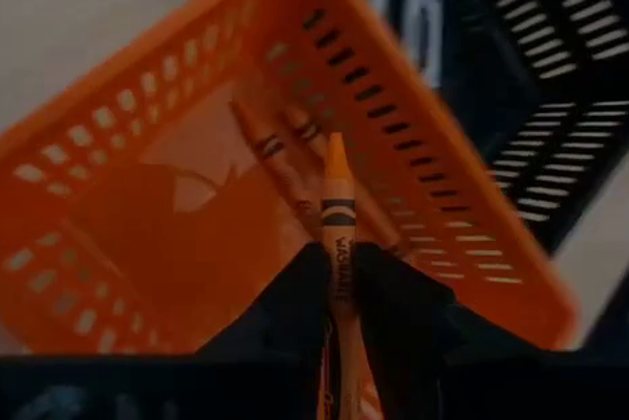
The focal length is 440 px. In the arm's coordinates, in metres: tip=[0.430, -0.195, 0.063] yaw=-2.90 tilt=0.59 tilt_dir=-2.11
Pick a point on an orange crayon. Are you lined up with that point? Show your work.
Orange crayon: pixel (339, 280)
Going straight down, the gripper lands at: (263, 244)
Offset right in the image ≈ -0.009 m (measured in the arm's xy plane; from this camera angle, the point appears right of the landing spot)
Offset up in the image ≈ -0.003 m
Image right, in the arm's axes = (cos(yaw), sin(yaw)) = (cos(-2.90), sin(-2.90)) = (-0.971, -0.239)
Image up, in the arm's axes = (-sin(yaw), cos(yaw)) = (0.239, -0.971)
Move = offset right · image right + offset up · image up = -0.009 · (-0.971, -0.239) + (-0.003) · (0.239, -0.971) = (0.008, 0.005) m
New position = tip + move = (0.430, -0.195) + (0.008, 0.005) = (0.438, -0.190) m
Distance to move = √(0.008² + 0.005²) = 0.009 m
Lined up (within 0.02 m)? 0.009 < 0.02, so yes
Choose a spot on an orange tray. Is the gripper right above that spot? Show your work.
Orange tray: pixel (109, 228)
Going straight down, the gripper lands at: (263, 244)
Offset right in the image ≈ -0.054 m
Offset up in the image ≈ 0.007 m
Image right, in the arm's axes = (cos(yaw), sin(yaw)) = (cos(-2.90), sin(-2.90)) = (-0.971, -0.239)
Image up, in the arm's axes = (-sin(yaw), cos(yaw)) = (0.239, -0.971)
Move = offset right · image right + offset up · image up = -0.054 · (-0.971, -0.239) + 0.007 · (0.239, -0.971) = (0.054, 0.006) m
New position = tip + move = (0.430, -0.195) + (0.054, 0.006) = (0.484, -0.189) m
Distance to move = √(0.054² + 0.006²) = 0.054 m
Lined up (within 0.02 m)? 0.054 ≥ 0.02, so no
